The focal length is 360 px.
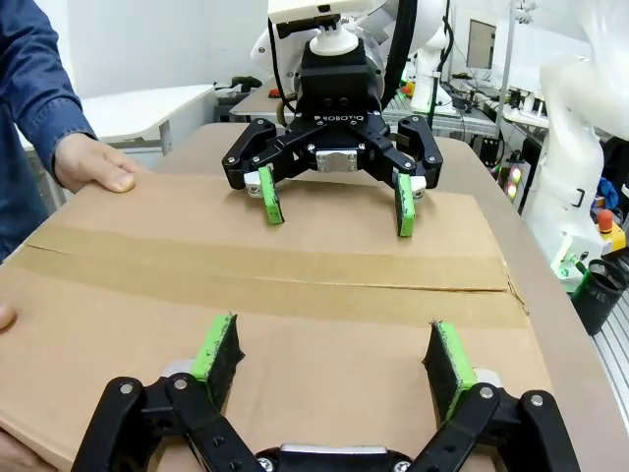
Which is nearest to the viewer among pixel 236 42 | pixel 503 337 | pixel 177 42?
pixel 503 337

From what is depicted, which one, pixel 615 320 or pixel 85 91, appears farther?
pixel 85 91

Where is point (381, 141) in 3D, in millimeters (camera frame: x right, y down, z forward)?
(48, -71, 243)

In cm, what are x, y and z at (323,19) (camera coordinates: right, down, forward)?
(0.7, -16.8, 23.4)

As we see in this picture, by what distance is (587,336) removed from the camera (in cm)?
27.5

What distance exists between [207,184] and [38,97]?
0.26 meters

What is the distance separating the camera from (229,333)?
0.418ft

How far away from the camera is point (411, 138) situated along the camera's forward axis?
0.26 meters

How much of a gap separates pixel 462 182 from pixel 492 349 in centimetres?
46.2

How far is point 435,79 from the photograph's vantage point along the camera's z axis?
1.40m

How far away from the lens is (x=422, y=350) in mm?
144

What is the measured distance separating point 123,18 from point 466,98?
6.567ft

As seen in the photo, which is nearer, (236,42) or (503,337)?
(503,337)

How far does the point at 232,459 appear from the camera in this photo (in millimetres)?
71

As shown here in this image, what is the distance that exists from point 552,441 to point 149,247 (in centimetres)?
21.8

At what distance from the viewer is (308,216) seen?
245 millimetres

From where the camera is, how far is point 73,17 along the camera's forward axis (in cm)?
117.2

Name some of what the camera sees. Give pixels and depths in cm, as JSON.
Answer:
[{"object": "cardboard", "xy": [294, 294], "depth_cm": 17.3}]
